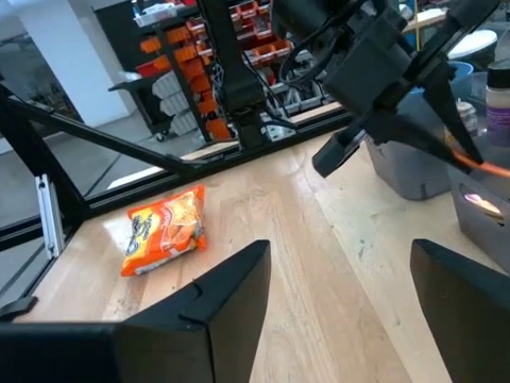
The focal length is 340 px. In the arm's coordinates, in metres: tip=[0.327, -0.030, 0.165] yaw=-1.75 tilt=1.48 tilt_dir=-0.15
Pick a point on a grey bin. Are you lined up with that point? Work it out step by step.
Grey bin: pixel (407, 168)
Where the gripper would land, going straight down: below the image
Offset right in the image ~ 0.074 m
Offset up in the image ~ 0.267 m
Image right, in the arm's axes = (cos(yaw), sin(yaw)) = (cos(-1.75), sin(-1.75)) = (-0.178, -0.984)
Image up, in the arm's axes = (-sin(yaw), cos(yaw)) = (0.984, -0.178)
Move = offset right * image right + offset up * image up = 0.074 * (-0.178, -0.984) + 0.267 * (0.984, -0.178) = (0.250, -0.120) m
New position = tip + move = (0.327, -0.030) + (0.250, -0.120) = (0.577, -0.150) m
Length of the move = sqrt(0.250**2 + (-0.120)**2) = 0.277 m
Lined up (within 0.02 m)? 0.277 >= 0.02, so no
